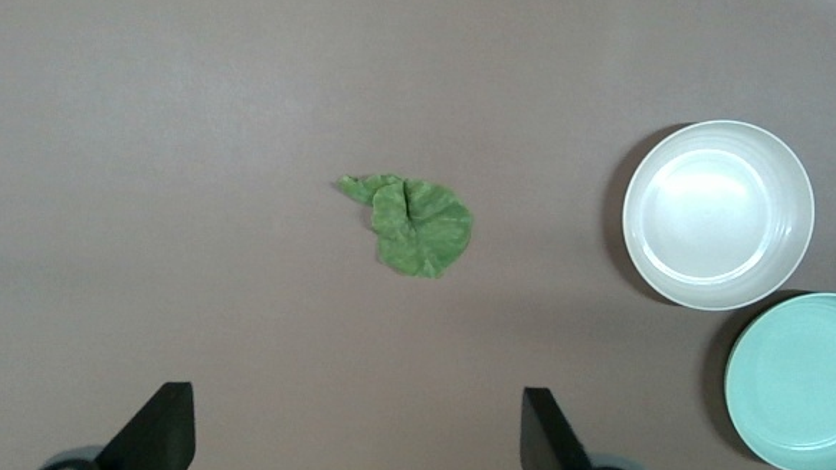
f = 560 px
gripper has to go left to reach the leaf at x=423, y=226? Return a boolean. False
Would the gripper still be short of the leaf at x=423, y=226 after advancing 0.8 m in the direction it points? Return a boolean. False
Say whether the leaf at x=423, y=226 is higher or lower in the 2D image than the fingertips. Higher
